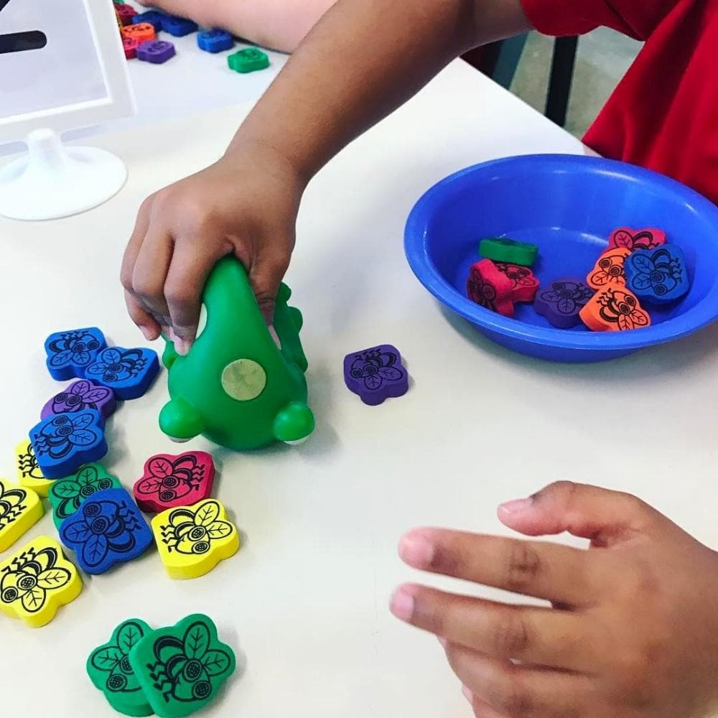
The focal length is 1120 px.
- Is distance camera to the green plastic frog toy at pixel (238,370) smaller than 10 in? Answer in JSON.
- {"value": false}
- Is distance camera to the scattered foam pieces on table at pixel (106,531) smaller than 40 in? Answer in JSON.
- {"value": true}
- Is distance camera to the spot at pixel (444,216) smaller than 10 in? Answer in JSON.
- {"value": false}
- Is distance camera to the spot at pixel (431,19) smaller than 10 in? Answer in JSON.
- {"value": false}
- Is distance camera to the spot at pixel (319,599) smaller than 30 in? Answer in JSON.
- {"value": true}
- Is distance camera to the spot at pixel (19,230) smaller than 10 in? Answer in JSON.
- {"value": false}
